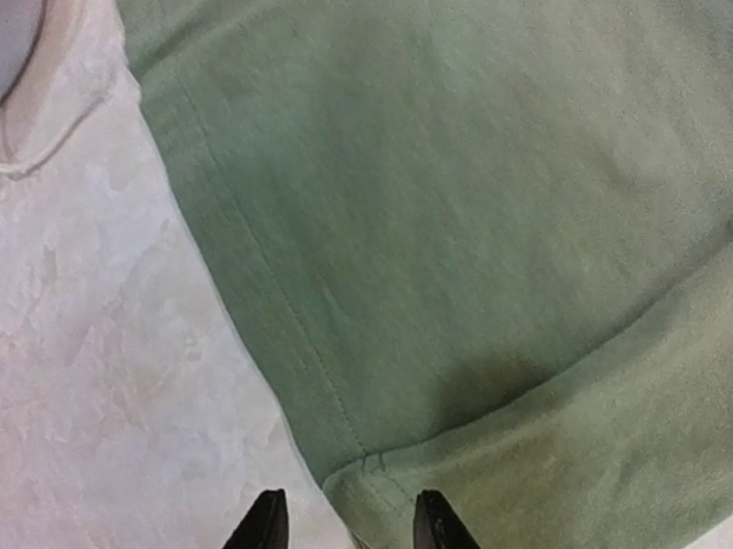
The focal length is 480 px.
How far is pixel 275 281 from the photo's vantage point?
0.552 ft

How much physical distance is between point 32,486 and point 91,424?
7.1 cm

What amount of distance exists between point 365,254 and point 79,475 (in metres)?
0.174

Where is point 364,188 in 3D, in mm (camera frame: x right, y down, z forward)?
(-1, -30, 163)

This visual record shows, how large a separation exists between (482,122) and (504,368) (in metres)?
0.082

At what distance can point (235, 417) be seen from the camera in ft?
0.554

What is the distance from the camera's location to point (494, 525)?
0.464 feet

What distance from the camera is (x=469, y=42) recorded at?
0.517ft

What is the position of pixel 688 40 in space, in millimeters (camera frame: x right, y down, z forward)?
(122, -87, 137)

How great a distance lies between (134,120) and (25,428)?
6.68 inches

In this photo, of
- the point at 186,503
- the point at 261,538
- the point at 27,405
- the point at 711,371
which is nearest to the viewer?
the point at 261,538

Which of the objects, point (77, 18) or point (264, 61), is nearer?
point (264, 61)

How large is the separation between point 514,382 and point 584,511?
5.3 cm

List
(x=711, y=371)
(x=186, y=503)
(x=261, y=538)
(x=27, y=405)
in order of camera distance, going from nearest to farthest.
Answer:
(x=261, y=538), (x=711, y=371), (x=186, y=503), (x=27, y=405)

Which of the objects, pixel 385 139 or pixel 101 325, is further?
pixel 101 325

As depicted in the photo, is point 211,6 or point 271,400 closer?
point 271,400

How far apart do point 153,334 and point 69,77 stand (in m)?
0.151

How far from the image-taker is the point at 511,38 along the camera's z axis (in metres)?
0.154

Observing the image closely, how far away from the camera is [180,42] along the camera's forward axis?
0.189m

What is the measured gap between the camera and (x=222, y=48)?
0.599 feet

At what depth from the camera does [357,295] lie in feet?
0.527

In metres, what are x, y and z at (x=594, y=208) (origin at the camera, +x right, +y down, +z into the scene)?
(0.075, -0.021, 0.144)

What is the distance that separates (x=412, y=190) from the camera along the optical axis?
0.159 metres
